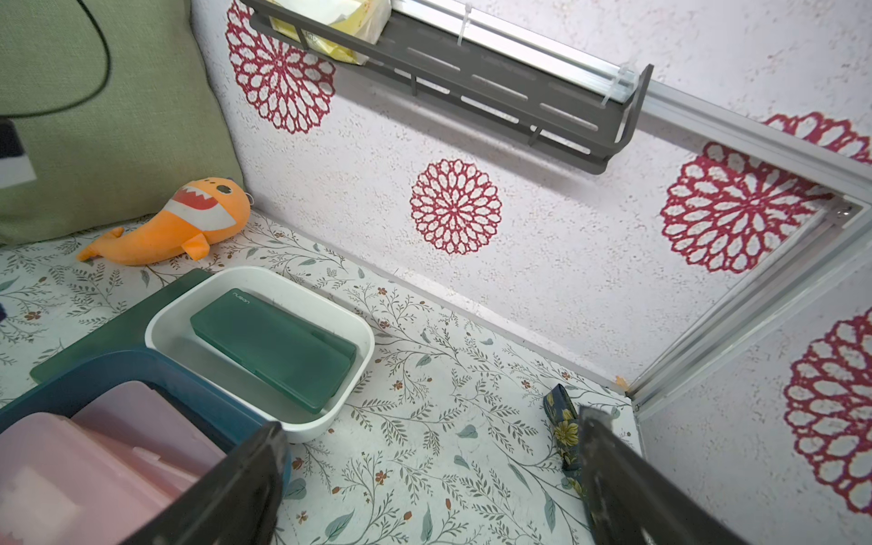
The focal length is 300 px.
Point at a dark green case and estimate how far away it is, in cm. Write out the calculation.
Location: (255, 334)
Edges: (214, 301), (339, 385)
Size in the image = √((339 - 214)² + (385 - 301)²) = 151 px
Real size ≈ 20.5 cm
Distance = focal length · real size / size in the image = 300 · 20.5 / 151 = 40.7 cm
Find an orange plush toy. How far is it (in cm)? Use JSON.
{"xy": [207, 210], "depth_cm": 49.9}
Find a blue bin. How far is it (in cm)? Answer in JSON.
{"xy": [228, 423], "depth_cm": 33.4}
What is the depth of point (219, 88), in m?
0.579
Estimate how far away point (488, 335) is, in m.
0.579
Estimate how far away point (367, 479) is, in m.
0.357
